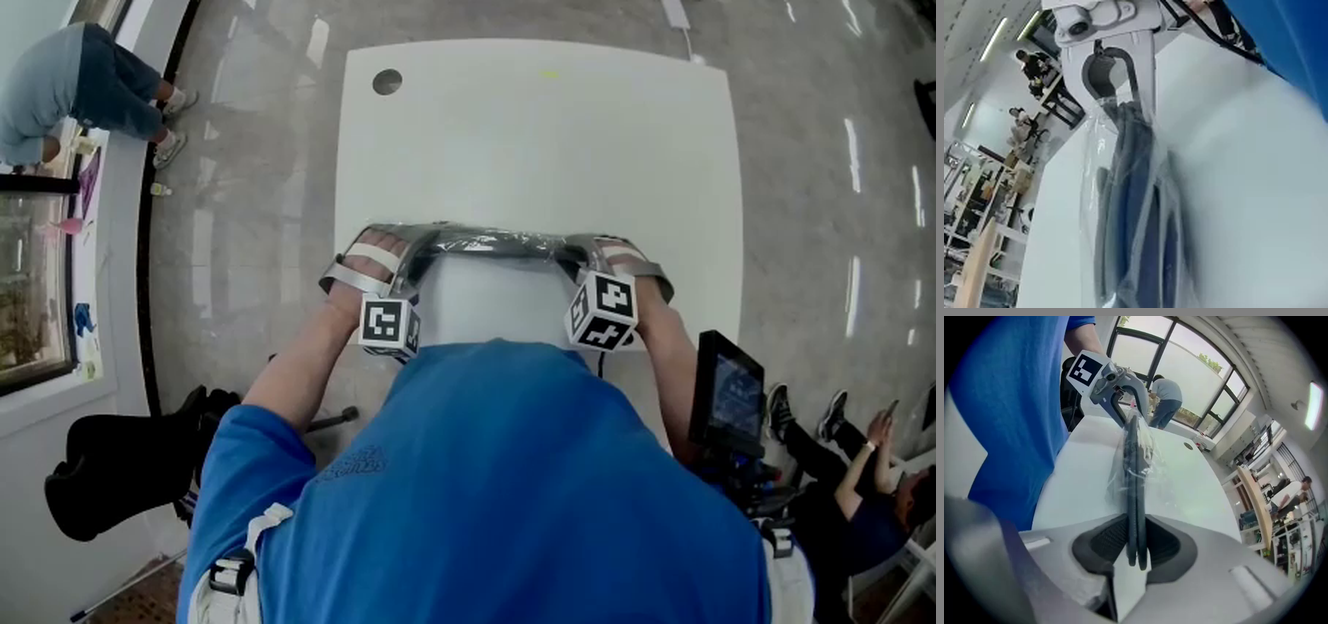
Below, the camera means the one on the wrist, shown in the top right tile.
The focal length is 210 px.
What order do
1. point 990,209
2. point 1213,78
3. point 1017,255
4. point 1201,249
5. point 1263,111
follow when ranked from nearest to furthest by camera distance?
point 1201,249 < point 1263,111 < point 1213,78 < point 1017,255 < point 990,209

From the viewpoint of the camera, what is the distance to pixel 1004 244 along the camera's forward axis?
3267mm

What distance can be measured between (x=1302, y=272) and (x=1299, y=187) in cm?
6.8

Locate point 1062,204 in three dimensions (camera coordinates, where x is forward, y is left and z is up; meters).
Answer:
(0.441, 0.165, -0.108)

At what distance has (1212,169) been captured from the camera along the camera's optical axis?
21.7cm

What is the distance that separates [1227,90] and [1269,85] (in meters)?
0.057

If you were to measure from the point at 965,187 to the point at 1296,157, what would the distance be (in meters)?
4.641

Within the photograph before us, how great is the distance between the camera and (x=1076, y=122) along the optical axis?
12.921 feet

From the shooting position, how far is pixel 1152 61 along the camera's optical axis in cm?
22.2

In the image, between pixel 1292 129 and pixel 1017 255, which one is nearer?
pixel 1292 129

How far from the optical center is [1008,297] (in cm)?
183.0

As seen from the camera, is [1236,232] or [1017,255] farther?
[1017,255]

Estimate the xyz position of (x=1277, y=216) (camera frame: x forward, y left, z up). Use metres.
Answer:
(0.143, -0.113, -0.043)

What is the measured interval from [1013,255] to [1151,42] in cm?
350.7

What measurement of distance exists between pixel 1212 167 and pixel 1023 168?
470.0 cm

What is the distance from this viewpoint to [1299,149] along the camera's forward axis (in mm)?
165

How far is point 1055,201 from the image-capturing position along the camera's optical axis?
478 mm

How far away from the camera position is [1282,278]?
111 millimetres

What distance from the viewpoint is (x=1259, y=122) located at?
0.213 metres

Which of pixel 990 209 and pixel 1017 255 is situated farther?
pixel 990 209

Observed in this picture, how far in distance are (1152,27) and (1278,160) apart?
177mm

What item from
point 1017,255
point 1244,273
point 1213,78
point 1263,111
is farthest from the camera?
point 1017,255

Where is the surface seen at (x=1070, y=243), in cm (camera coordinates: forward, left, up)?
(32.6, 11.4, -15.0)
